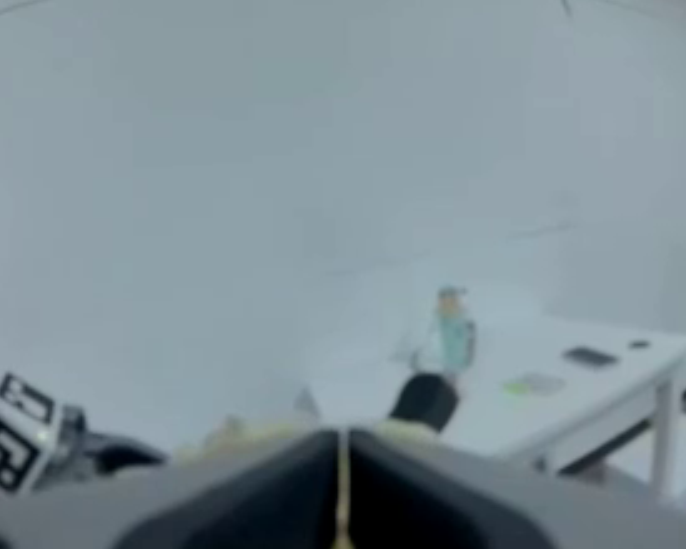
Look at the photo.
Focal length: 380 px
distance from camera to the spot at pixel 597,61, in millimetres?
1382 mm.
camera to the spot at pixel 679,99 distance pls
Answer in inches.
It's 60.3 in away.
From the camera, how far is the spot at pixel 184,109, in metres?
Close to 1.024 m.
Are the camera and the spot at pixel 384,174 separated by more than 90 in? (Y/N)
N
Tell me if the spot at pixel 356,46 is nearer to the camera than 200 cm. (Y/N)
Y
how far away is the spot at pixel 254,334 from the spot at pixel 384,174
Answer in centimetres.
Estimated: 64.0 cm.
